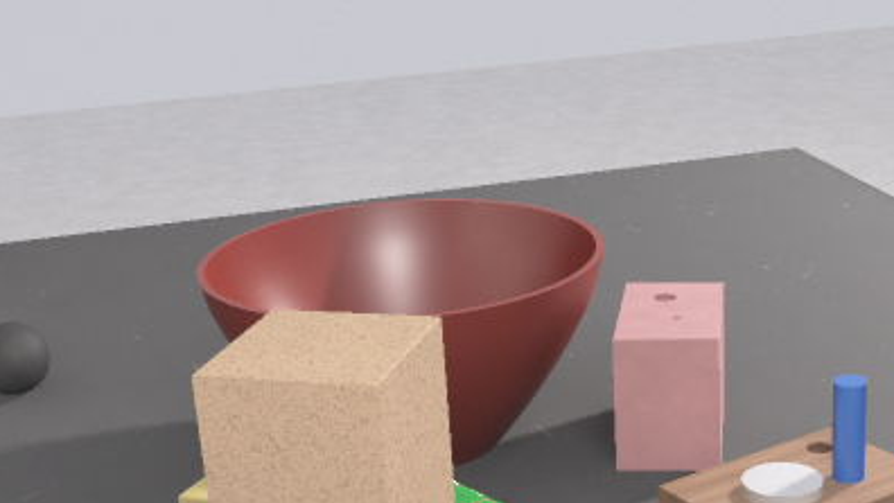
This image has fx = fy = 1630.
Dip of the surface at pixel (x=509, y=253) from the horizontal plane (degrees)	67
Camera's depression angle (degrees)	17
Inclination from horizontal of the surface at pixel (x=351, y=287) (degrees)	62
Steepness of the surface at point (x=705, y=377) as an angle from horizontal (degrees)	90
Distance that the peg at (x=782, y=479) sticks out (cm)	0.6
